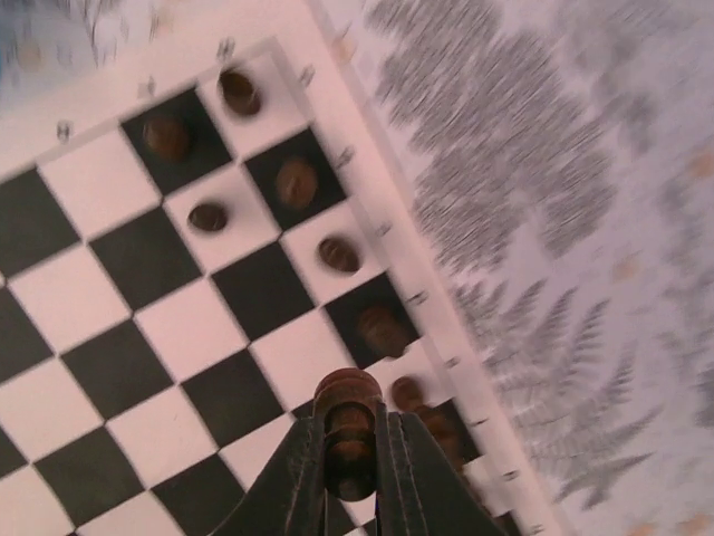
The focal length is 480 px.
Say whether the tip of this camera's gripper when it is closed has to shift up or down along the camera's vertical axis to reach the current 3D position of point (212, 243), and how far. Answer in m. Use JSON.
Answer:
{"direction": "up", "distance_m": 0.045}

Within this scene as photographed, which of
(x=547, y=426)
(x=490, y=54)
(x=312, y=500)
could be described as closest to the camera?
(x=312, y=500)

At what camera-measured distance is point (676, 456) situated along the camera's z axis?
0.271m

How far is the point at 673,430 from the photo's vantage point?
268mm

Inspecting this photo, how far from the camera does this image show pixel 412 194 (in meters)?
0.224

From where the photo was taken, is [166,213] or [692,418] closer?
[166,213]

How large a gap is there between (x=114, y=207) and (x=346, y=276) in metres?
0.105

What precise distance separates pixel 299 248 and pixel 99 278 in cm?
8.7

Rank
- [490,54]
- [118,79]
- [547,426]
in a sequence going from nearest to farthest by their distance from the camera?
[118,79] < [490,54] < [547,426]

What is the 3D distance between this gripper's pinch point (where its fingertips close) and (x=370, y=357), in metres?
0.135

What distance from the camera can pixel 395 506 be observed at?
0.193 ft

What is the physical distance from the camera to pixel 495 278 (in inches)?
9.34

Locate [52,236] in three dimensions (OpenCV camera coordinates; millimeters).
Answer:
(-129, -13, 199)

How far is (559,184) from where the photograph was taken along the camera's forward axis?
0.236 metres

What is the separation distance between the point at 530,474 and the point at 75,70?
0.288 metres

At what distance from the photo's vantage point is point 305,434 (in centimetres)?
7.6

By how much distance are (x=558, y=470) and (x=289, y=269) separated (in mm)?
182

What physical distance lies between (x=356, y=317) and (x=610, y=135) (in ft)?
0.506

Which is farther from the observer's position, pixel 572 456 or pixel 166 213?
pixel 572 456

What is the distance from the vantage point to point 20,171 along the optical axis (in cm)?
19.4

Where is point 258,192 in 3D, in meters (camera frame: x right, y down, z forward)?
(-0.044, -0.033, 0.211)

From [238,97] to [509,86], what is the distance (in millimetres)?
125

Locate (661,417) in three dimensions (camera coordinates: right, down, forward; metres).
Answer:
(0.168, 0.083, 0.265)

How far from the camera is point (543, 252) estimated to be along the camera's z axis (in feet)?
0.787

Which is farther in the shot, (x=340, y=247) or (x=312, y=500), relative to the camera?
(x=340, y=247)

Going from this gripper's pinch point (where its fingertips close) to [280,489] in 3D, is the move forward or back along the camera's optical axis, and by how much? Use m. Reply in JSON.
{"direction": "back", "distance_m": 0.033}

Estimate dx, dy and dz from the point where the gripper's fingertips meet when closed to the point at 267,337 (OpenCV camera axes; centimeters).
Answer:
(-4.2, -0.3, 12.6)
